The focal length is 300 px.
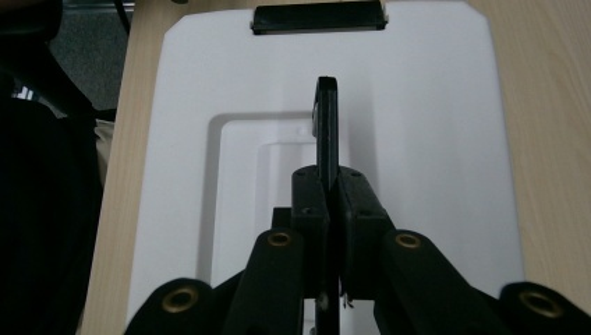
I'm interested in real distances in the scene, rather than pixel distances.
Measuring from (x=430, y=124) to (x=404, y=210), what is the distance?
42 millimetres

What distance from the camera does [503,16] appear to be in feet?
1.134

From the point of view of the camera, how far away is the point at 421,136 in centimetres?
13.5

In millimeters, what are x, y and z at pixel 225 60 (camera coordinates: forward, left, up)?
(161, 37, 57)

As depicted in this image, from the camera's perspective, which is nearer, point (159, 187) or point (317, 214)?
point (317, 214)

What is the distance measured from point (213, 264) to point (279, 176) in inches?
1.94

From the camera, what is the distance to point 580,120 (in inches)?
12.11

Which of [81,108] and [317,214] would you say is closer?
[317,214]

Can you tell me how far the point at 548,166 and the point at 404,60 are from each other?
0.252 metres

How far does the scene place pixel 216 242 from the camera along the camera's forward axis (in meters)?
0.139

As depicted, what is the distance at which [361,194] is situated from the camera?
0.084 metres

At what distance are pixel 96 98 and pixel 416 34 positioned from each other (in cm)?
127.8

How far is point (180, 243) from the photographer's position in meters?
0.134

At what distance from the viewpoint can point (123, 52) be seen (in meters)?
1.175

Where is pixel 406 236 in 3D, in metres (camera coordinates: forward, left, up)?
(0.070, -0.026, -0.016)

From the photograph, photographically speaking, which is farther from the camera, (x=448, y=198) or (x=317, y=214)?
(x=448, y=198)

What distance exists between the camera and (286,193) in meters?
0.140
